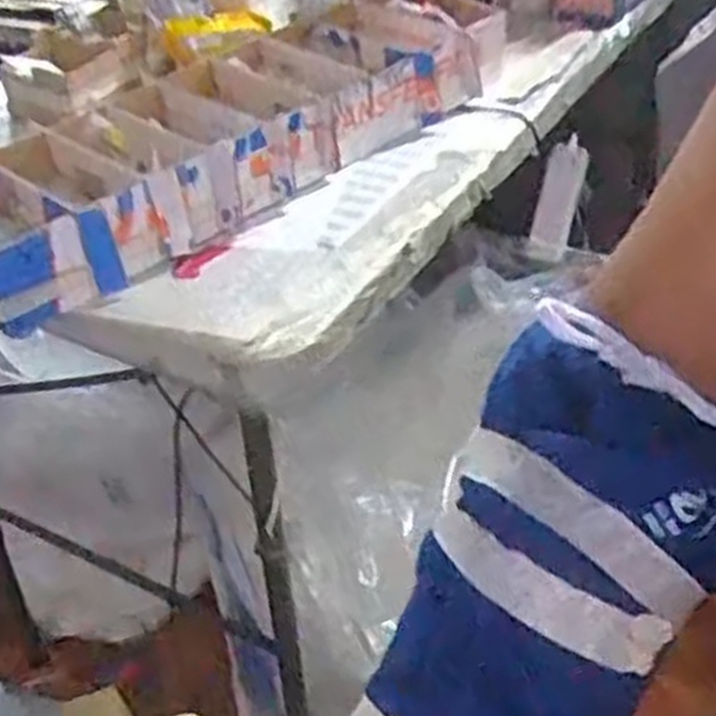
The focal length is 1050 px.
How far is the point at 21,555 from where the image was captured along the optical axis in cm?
147.6

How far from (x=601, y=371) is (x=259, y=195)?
0.680m

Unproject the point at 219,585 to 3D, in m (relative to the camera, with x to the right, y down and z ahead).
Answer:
(-0.192, 0.314, 1.438)

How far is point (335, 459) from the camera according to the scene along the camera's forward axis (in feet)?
3.646

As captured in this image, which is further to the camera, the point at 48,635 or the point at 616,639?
the point at 48,635

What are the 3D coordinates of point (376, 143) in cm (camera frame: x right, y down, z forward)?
(1.8, -21.6, 106.7)

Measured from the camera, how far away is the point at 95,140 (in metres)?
0.967

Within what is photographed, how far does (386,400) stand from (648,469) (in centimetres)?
82.2

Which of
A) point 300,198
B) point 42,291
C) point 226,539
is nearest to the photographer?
point 42,291

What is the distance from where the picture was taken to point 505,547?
0.335 metres

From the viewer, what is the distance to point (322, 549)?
1.068m

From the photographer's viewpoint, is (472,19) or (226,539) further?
(226,539)

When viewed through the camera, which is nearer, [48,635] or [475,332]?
[475,332]

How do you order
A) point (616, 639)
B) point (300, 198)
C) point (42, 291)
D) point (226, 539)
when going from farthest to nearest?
point (226, 539) > point (300, 198) > point (42, 291) > point (616, 639)

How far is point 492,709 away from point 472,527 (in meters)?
0.058

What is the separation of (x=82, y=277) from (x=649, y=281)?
2.036ft

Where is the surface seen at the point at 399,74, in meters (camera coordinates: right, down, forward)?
(0.042, -0.284, 1.066)

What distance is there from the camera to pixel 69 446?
134.7cm

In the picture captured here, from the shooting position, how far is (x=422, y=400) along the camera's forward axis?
1147mm

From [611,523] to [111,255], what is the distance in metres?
0.635

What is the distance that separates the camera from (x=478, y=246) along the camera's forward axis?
1200 millimetres

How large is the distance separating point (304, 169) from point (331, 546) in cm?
37.8

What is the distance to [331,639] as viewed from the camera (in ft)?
3.516
